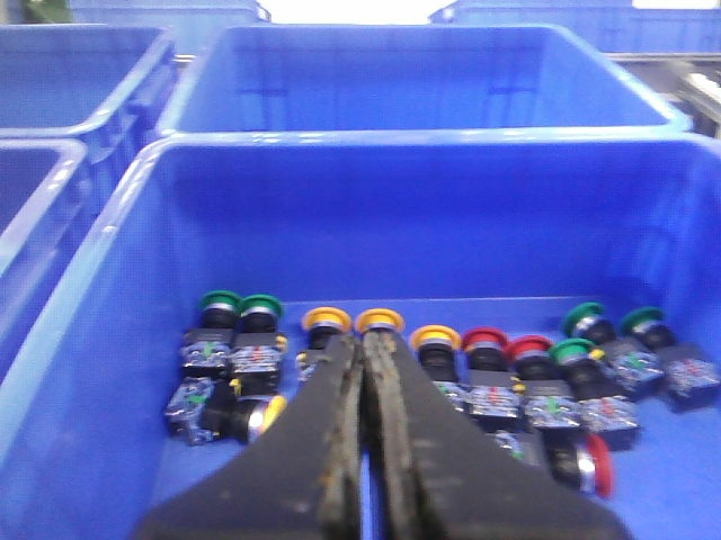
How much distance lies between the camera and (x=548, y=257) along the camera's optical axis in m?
0.473

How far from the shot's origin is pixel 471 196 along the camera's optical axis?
433 millimetres

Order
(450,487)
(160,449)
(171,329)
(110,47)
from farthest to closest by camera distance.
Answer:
(110,47), (171,329), (160,449), (450,487)

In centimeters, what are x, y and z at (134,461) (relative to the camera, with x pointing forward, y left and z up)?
(31.9, 12.9, -12.2)

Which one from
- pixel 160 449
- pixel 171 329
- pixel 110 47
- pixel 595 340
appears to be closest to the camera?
pixel 160 449

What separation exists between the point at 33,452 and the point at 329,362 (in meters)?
0.182

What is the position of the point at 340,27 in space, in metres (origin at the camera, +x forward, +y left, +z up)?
(0.657, 0.024, 0.259)

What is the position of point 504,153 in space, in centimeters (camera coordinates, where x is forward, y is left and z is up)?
(41.3, -10.6, 7.0)

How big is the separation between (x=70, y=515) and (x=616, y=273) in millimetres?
435

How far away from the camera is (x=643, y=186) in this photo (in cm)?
43.6

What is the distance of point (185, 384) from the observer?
1.261 feet

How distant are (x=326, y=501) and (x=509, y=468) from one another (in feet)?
0.074

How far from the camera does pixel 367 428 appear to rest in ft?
0.375

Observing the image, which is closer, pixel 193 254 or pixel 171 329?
pixel 171 329

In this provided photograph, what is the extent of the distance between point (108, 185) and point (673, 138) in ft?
1.427

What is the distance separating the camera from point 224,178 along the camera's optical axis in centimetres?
41.1

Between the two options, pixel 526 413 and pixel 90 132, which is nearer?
pixel 526 413

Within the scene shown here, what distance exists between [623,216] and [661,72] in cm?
79.5

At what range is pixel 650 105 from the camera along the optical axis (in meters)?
0.468

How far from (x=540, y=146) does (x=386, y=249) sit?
0.143 m

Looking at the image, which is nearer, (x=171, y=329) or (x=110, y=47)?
(x=171, y=329)

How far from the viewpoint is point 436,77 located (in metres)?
0.699

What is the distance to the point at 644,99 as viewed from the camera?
479mm
